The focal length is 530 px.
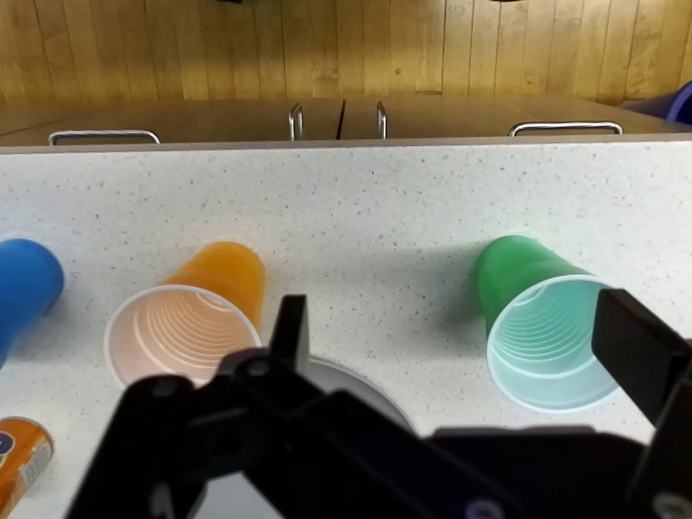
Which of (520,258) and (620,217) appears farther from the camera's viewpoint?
(620,217)

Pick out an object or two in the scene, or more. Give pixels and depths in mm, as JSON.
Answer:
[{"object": "green cup", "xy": [514, 274], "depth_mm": 328}, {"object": "orange cup", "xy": [230, 278], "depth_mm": 334}]

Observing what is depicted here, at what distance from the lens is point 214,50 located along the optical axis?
116.7 cm

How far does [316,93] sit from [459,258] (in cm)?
87.7

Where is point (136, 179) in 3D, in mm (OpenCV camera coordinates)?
(-155, -59, 395)

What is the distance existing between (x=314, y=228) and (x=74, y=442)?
0.985 feet

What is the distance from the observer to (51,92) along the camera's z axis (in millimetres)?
1209

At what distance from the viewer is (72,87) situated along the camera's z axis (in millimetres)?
1205

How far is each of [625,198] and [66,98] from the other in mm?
1218

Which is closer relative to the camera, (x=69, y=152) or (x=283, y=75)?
(x=69, y=152)

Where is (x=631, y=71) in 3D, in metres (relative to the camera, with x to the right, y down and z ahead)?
(0.627, -0.412, 1.158)

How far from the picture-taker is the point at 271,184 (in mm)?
395

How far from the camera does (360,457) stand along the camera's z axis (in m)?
0.080

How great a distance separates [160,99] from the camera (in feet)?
3.956

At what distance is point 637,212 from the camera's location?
1.304 ft

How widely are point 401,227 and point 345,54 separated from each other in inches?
34.20

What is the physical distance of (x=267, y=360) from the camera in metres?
0.115

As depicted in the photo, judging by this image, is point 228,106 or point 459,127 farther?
point 228,106
